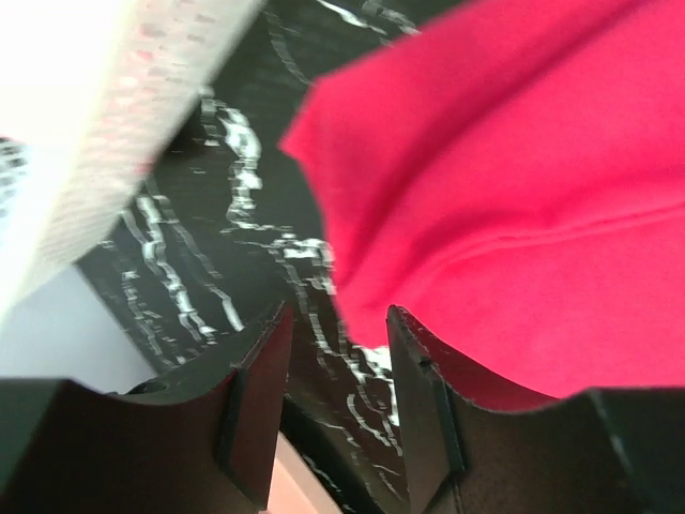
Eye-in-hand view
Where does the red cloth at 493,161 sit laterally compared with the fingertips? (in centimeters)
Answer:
5.7 cm to the right to line up with the red cloth at 493,161.
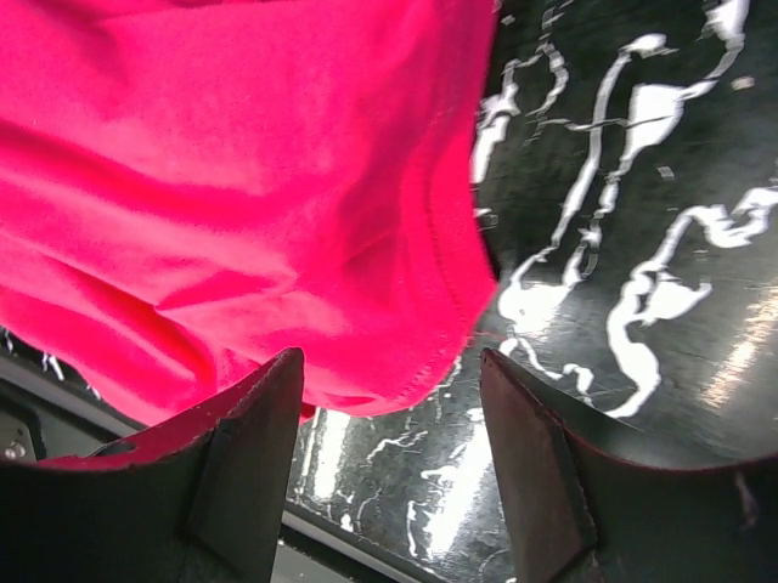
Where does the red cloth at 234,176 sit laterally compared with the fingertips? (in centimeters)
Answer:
5.0 cm to the left to line up with the red cloth at 234,176.
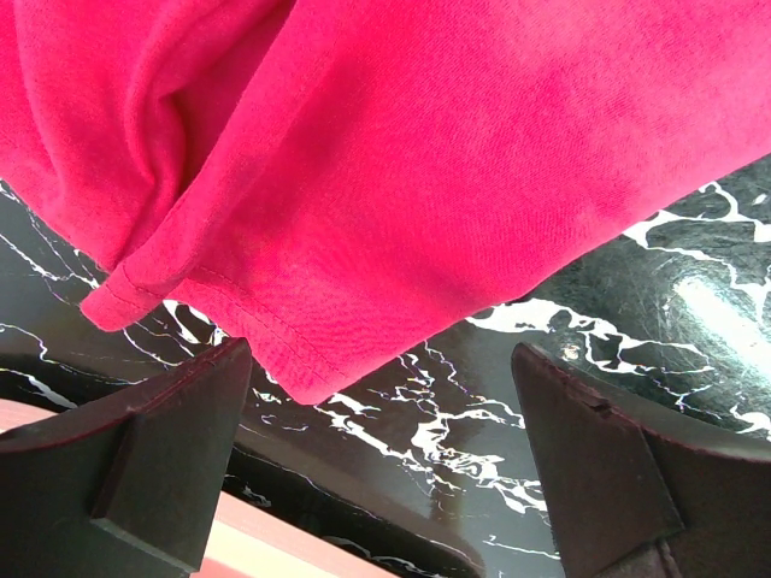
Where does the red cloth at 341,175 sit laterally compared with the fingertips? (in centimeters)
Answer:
1.1 cm to the left to line up with the red cloth at 341,175.
